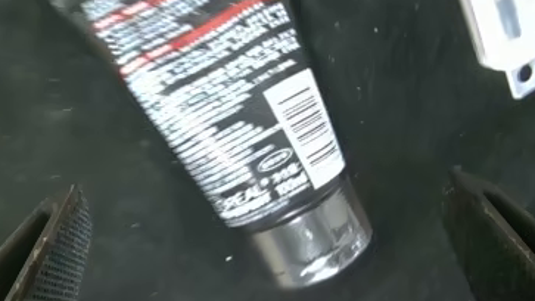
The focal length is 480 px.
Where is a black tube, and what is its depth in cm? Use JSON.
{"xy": [220, 108], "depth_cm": 15.7}
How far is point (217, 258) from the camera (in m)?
0.21
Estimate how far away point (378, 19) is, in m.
0.18
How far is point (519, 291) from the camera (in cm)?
8.9
